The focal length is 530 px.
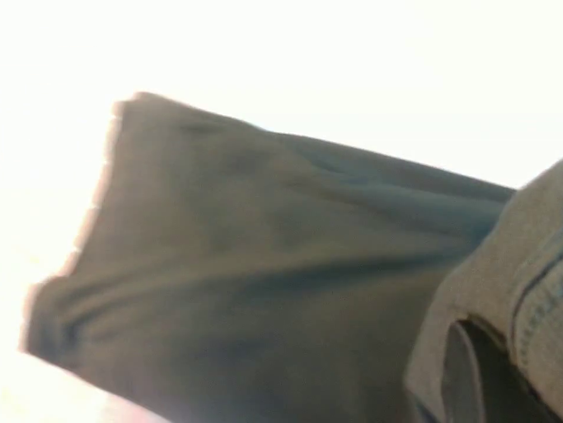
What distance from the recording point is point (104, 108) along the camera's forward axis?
474 mm

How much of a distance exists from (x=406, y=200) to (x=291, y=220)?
0.277 feet

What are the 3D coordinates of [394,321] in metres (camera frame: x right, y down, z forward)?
(0.075, 0.073, 0.351)

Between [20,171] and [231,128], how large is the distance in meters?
0.204

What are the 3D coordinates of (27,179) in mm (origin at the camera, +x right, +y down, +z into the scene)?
(-224, -28, 483)

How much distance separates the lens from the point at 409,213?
1.202ft

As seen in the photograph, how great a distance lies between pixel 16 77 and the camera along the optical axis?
0.513 meters

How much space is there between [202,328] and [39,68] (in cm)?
29.5

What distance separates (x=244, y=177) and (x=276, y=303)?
0.101 m

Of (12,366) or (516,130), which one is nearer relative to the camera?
(516,130)

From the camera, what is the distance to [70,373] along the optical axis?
0.424 meters

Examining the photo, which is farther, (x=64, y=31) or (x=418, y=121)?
(x=64, y=31)

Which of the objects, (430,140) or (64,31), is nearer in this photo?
(430,140)

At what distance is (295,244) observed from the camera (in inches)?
15.28

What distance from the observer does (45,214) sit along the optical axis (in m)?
0.468

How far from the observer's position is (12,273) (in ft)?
1.521

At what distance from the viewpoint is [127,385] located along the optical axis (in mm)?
406

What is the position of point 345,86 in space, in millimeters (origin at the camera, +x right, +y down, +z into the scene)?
(49, -95, 406)

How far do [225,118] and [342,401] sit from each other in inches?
9.18

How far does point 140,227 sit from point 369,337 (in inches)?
8.02

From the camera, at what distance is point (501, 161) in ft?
1.168
